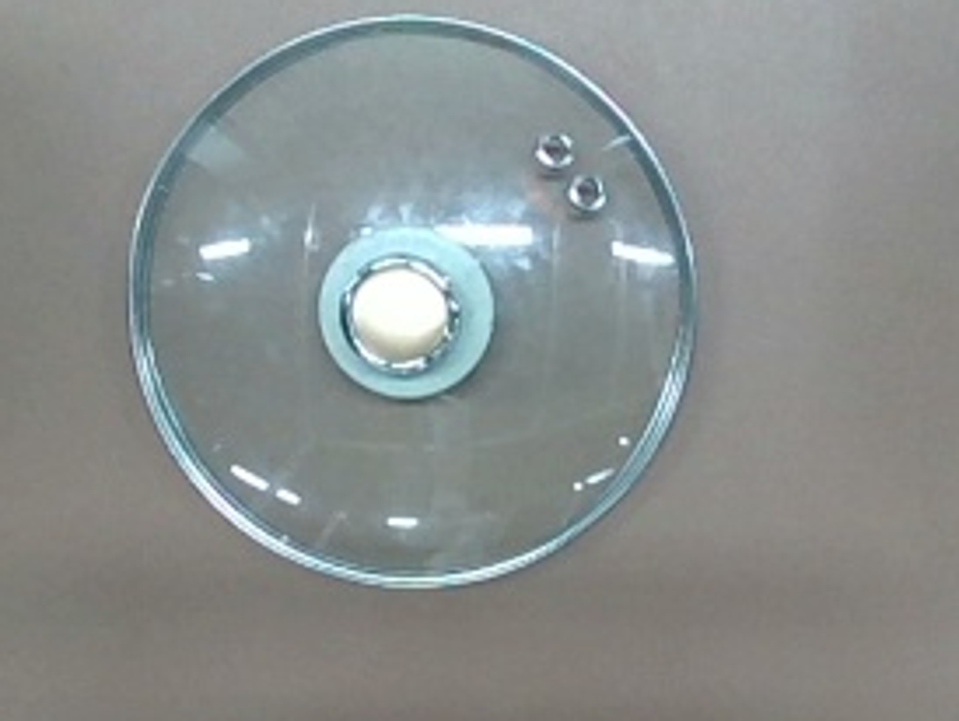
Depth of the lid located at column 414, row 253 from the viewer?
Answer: 55.5 cm.
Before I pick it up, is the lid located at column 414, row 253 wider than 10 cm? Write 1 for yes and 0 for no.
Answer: 1
